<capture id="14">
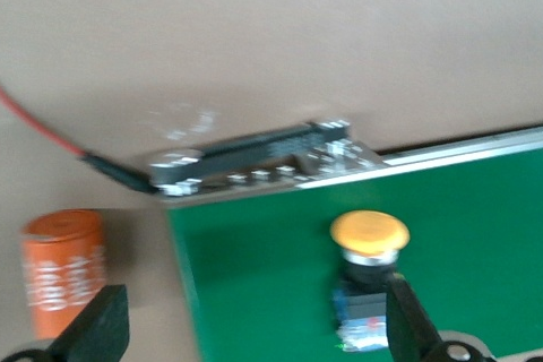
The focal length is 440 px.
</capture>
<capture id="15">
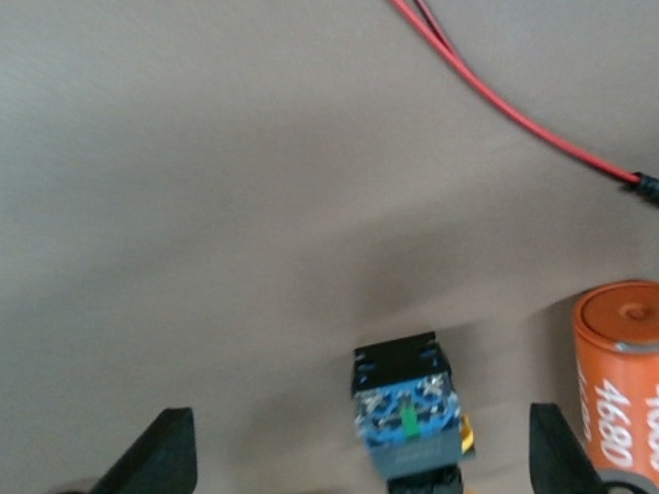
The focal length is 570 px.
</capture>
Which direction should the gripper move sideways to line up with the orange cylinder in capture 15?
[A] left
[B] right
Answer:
B
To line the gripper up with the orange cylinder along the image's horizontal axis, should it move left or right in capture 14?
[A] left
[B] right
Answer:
A
